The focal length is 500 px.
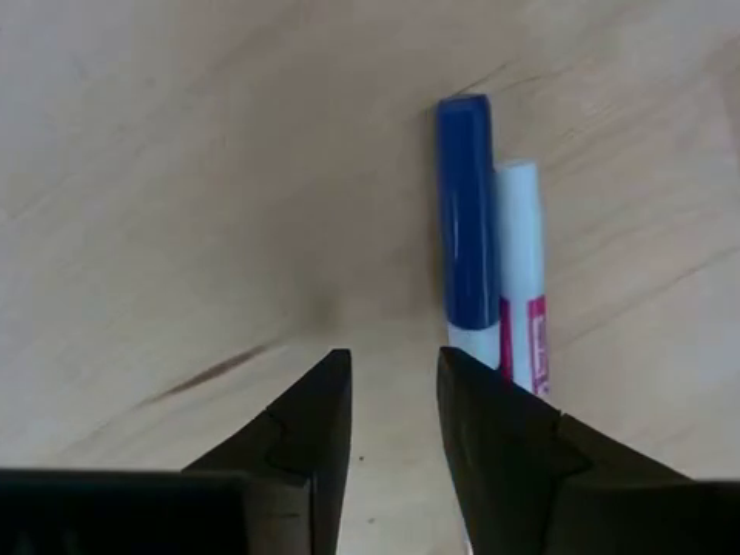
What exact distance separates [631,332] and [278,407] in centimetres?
9.8

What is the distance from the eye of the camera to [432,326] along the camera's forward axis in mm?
118

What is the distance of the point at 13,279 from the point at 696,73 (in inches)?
5.68

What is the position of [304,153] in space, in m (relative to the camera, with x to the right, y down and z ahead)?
(-0.013, -0.024, 0.097)

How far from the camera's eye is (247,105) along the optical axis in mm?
92

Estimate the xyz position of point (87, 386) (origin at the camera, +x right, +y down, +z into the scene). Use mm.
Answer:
(-62, 24, 105)

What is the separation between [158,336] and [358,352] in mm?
45

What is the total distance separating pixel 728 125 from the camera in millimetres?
113

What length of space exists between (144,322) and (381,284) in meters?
0.05

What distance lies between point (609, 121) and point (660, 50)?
1.6 centimetres

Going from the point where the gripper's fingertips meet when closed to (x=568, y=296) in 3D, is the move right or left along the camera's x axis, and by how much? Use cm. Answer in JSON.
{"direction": "right", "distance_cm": 4.5}

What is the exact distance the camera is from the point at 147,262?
9.8 centimetres

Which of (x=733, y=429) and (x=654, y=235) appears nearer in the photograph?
(x=654, y=235)

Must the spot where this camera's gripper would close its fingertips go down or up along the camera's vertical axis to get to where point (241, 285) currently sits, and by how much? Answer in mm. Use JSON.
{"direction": "up", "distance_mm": 18}

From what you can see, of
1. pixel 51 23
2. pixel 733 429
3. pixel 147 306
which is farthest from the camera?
pixel 733 429

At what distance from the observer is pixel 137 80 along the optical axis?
8.6 centimetres

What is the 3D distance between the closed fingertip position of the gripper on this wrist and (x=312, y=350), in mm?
16

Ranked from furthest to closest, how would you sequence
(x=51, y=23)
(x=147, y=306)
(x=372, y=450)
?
(x=372, y=450)
(x=147, y=306)
(x=51, y=23)

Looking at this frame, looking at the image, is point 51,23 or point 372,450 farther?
point 372,450

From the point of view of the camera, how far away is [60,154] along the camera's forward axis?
0.287ft

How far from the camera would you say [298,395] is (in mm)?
77

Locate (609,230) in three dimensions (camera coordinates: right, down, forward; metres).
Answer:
(0.054, -0.011, 0.117)

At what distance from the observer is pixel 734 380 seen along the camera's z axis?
14.2 centimetres

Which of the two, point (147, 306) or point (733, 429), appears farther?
point (733, 429)

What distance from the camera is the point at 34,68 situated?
0.08 m

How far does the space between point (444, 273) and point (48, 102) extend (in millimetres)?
82

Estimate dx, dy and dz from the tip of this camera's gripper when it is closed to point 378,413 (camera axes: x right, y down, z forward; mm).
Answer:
(0, 14, 14)
